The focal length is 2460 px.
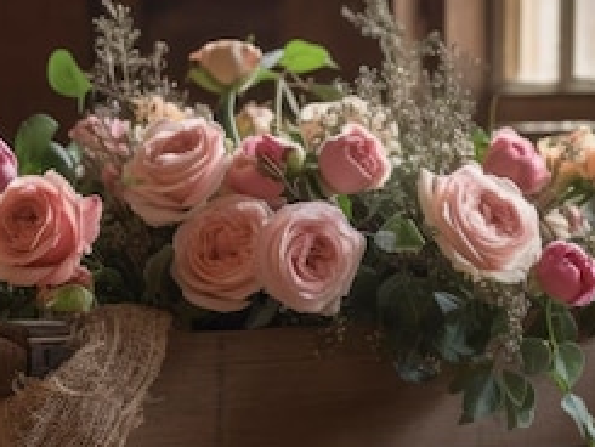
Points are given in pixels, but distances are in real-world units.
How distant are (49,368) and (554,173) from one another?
695 millimetres

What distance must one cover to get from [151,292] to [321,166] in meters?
0.23

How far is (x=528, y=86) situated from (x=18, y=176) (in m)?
1.49

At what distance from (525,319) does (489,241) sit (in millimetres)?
194

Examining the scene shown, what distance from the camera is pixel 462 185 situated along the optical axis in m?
2.66

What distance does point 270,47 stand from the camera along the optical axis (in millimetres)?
4112

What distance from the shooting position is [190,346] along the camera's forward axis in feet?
8.68

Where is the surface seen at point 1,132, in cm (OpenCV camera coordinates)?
(-53, -16, 436)

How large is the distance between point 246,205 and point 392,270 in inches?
8.8

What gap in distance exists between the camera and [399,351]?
272 centimetres

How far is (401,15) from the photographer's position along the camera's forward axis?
13.0ft

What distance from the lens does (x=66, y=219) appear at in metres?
2.56

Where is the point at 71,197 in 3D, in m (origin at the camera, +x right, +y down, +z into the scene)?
(-0.24, -0.03, 2.58)

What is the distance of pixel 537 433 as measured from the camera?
2.92m

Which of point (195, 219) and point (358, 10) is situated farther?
point (358, 10)

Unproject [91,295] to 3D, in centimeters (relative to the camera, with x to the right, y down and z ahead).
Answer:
(-22, 8, 260)

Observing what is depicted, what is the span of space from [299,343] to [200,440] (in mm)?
161

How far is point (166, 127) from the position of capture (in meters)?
2.69

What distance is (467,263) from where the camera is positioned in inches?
104

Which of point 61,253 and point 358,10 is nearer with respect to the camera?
point 61,253
